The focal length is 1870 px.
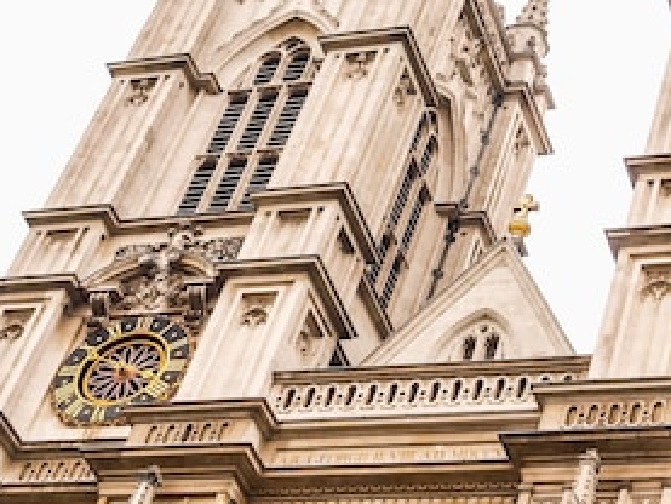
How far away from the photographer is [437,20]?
36319 mm

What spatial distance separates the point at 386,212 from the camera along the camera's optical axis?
33559 millimetres

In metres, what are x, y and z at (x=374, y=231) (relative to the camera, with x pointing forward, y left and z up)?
(32.57, -0.67, 0.36)

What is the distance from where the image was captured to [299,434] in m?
27.5

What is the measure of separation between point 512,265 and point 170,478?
702cm

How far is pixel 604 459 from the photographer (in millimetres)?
24148

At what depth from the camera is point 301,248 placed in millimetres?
30593

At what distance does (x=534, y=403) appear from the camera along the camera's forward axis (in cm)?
2647

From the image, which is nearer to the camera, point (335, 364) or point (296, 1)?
point (335, 364)

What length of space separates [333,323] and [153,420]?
3.84 metres

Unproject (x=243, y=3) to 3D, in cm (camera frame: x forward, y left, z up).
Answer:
(3771, 185, 499)

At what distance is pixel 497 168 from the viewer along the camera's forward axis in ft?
127

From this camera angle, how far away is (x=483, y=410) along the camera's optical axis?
2657cm

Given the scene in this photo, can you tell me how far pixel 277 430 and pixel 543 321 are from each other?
4870 mm

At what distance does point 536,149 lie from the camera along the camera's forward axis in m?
41.4

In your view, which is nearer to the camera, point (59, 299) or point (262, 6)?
point (59, 299)

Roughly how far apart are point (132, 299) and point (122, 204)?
2.51 m

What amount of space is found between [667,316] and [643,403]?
85.9 inches

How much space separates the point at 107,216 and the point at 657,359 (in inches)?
434

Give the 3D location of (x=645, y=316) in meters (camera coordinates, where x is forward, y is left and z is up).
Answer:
(26.76, -4.46, -0.93)
